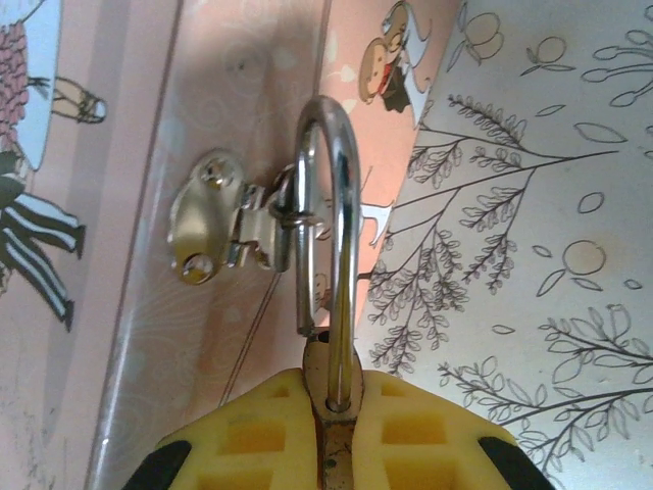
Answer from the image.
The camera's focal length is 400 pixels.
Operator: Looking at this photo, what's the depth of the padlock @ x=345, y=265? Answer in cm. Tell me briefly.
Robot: In this image, the depth of the padlock @ x=345, y=265 is roughly 6.8 cm.
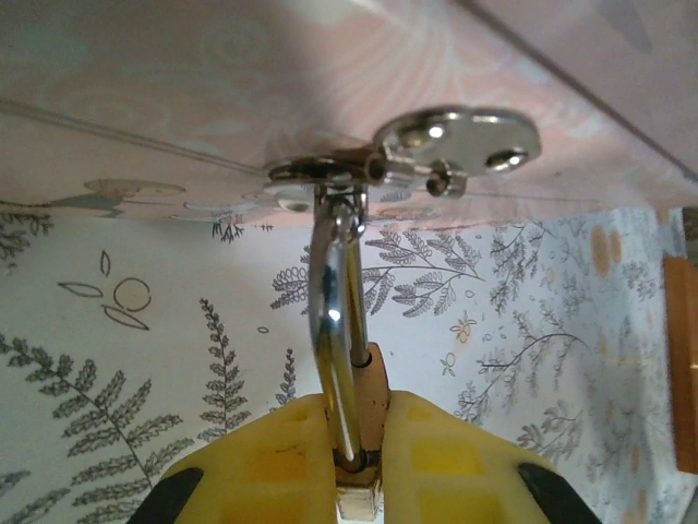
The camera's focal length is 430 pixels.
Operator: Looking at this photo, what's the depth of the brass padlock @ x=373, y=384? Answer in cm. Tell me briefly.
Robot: In this image, the depth of the brass padlock @ x=373, y=384 is roughly 8.7 cm.
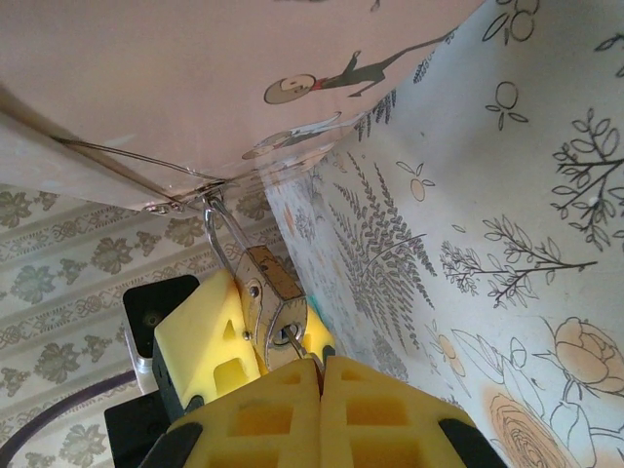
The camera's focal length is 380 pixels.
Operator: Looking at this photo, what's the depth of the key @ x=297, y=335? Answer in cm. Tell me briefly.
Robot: In this image, the depth of the key @ x=297, y=335 is roughly 11.3 cm.
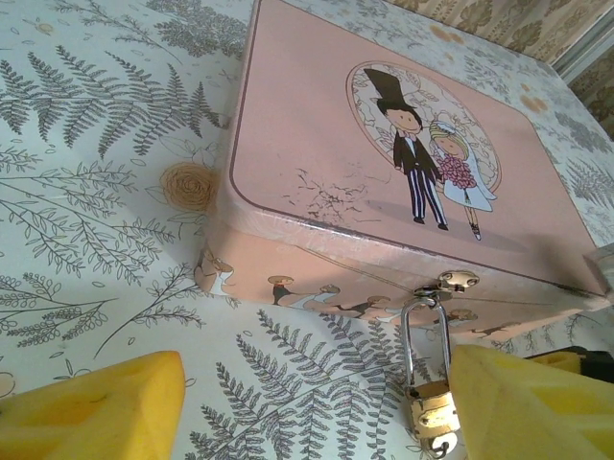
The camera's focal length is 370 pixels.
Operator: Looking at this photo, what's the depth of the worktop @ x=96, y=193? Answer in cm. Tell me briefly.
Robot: In this image, the depth of the worktop @ x=96, y=193 is roughly 21.2 cm.
